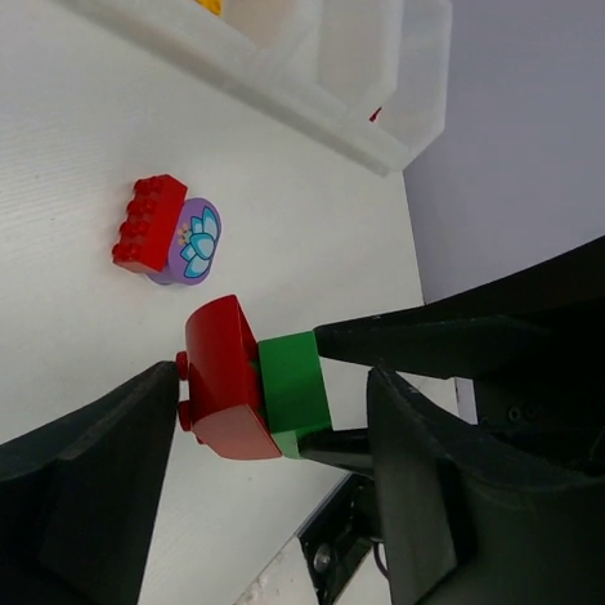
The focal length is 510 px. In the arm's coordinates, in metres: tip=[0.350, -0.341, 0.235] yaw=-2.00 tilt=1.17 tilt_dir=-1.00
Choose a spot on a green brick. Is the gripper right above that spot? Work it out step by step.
Green brick: pixel (296, 404)
Spot straight below the gripper: (254, 372)
Offset right in the image ≈ 0.007 m
Offset up in the image ≈ -0.010 m
Image right, in the arm's axes = (cos(yaw), sin(yaw)) = (cos(-2.00), sin(-2.00)) = (-0.416, -0.909)
Image up, in the arm's axes = (-sin(yaw), cos(yaw)) = (0.909, -0.416)
Move = offset right × image right + offset up × image up = 0.007 × (-0.416, -0.909) + (-0.010) × (0.909, -0.416) = (-0.012, -0.002) m
Target = tip + move = (0.350, -0.341) + (-0.012, -0.002) = (0.338, -0.343) m
Length of the move = √((-0.012)² + (-0.002)²) = 0.012 m
Lined up (within 0.02 m)? 0.012 < 0.02, so yes
